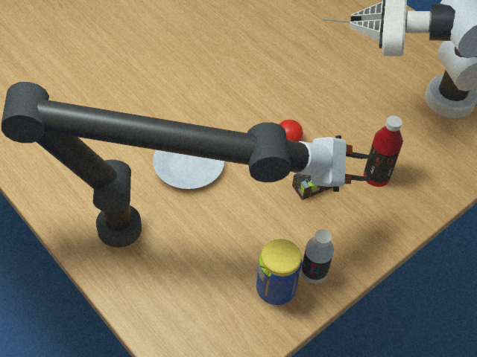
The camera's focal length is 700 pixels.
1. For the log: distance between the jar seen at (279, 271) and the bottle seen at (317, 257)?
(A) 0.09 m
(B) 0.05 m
A
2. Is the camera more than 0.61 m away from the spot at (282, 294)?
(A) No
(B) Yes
B
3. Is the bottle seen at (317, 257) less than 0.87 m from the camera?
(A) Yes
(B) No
B
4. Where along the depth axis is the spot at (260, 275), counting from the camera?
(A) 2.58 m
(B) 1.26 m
B
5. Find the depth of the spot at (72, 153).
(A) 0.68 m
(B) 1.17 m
B
